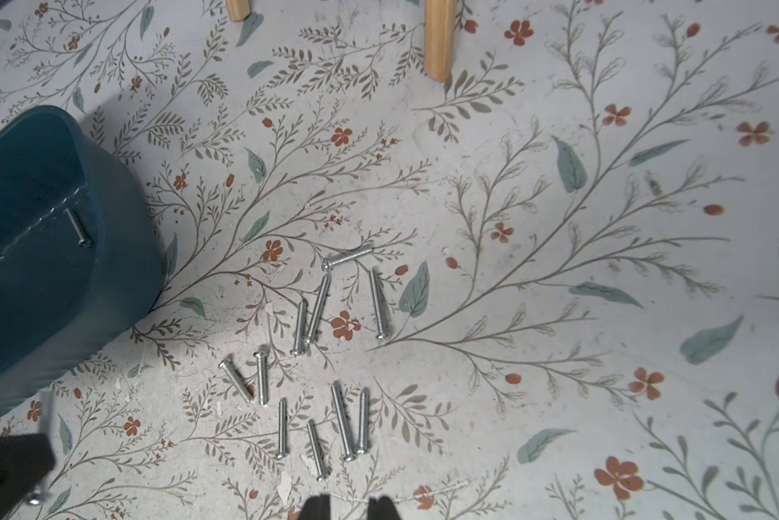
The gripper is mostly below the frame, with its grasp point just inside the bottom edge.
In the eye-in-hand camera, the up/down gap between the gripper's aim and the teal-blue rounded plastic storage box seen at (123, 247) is 0.8 cm up.
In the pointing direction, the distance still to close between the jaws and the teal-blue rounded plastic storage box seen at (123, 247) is 17.4 cm.
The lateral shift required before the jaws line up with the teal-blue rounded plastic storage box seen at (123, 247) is 15.4 cm to the left.
